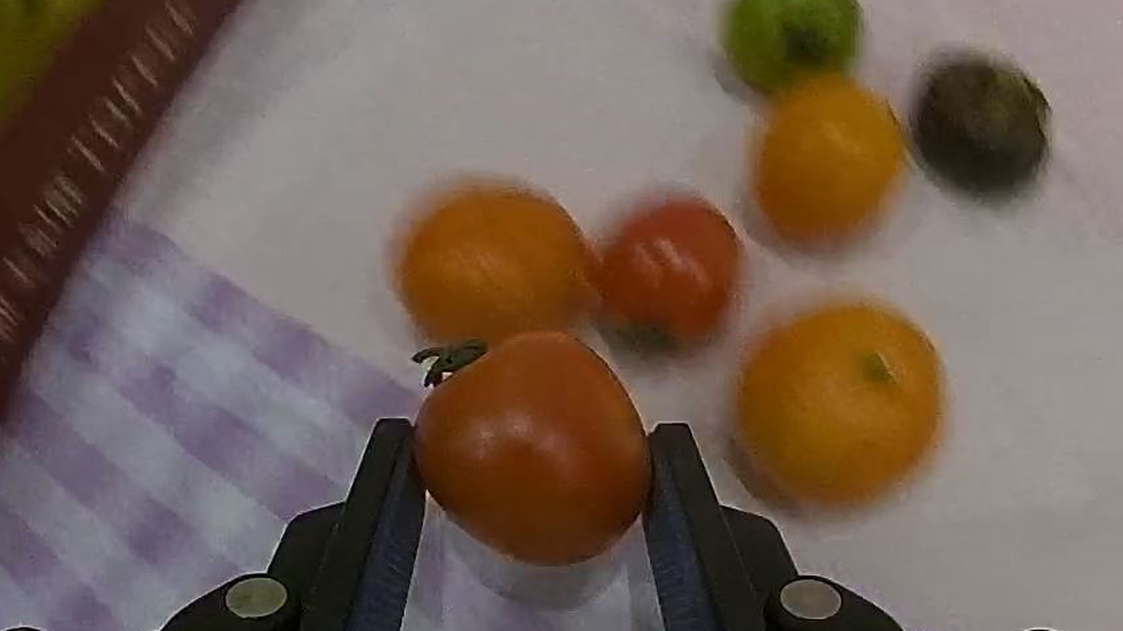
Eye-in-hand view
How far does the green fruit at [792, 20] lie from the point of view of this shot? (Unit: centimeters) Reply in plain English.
That's 18.6 cm.
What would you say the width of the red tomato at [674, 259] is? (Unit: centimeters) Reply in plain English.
That'd be about 2.8 cm.
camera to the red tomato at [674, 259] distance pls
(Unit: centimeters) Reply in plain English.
About 15.5 cm.
